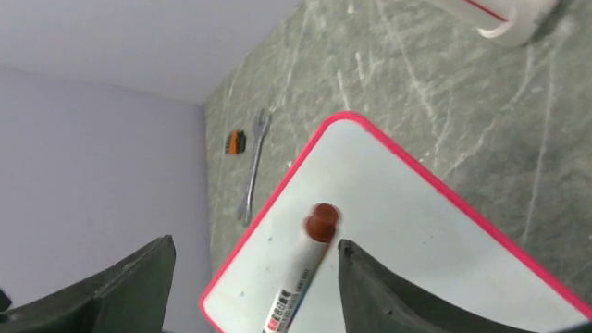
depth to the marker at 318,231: 12.1 centimeters.
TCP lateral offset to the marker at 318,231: Right 2.0 centimeters.
